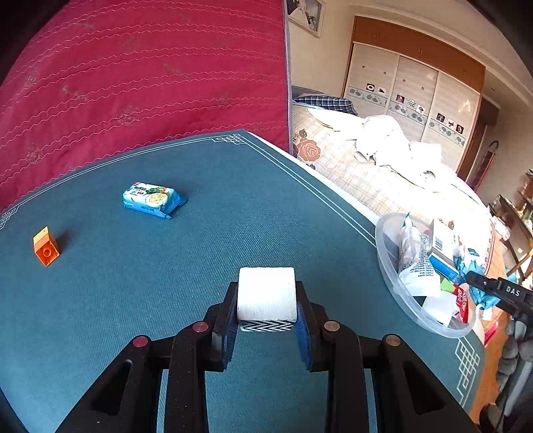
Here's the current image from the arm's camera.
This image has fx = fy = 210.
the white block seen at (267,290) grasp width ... 31 millimeters
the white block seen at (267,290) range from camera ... 107 millimeters
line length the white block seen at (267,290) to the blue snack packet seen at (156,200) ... 213 millimeters
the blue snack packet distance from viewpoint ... 241 millimeters
